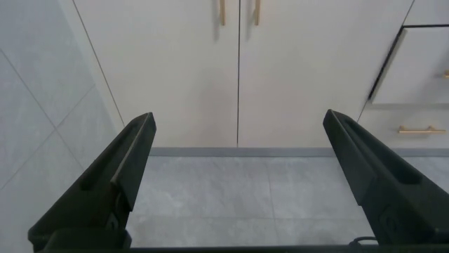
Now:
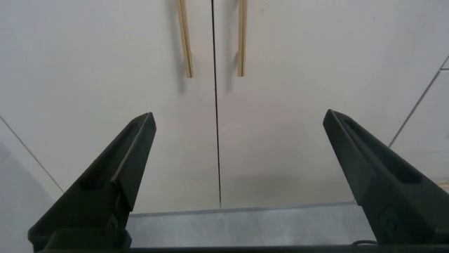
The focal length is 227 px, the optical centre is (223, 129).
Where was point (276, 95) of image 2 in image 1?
[280, 42]
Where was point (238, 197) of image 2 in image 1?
[251, 134]
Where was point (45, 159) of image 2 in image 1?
[119, 88]
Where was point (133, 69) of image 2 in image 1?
[188, 18]
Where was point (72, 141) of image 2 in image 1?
[140, 73]
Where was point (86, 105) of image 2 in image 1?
[155, 44]
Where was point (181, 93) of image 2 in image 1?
[216, 37]
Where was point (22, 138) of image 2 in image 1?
[108, 70]
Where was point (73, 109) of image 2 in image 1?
[146, 47]
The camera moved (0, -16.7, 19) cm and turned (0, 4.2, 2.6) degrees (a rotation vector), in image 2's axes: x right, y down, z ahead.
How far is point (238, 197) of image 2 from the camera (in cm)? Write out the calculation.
Match in image 1: (251, 134)
Lens distortion: small
Corrected for the turn = (251, 134) rotated by (0, -4.2, -2.6) degrees = (234, 133)
Disparity in y = 133 − 197 = -64 px
Pixels from centre = 133 − 129 = 4 px
Depth = (focal length × move down − pixels from centre × move ahead) / disparity = (227 × (-16.7) − 4 × 19) / (-64) = (-3790.9 − 76) / (-64) = -3866.9 / (-64) = 60.4 cm
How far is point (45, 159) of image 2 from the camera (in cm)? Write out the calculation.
Match in image 1: (119, 88)
Lens distortion: small
Corrected for the turn = (119, 88) rotated by (0, -4.2, -2.6) degrees = (96, 92)
Disparity in y = 92 − 159 = -67 px
Pixels from centre = 92 − 129 = -37 px
Depth = (focal length × move down − pixels from centre × move ahead) / disparity = (227 × (-16.7) − (-37) × 19) / (-67) = (-3790.9 − (-703)) / (-67) = -3087.9 / (-67) = 46.1 cm
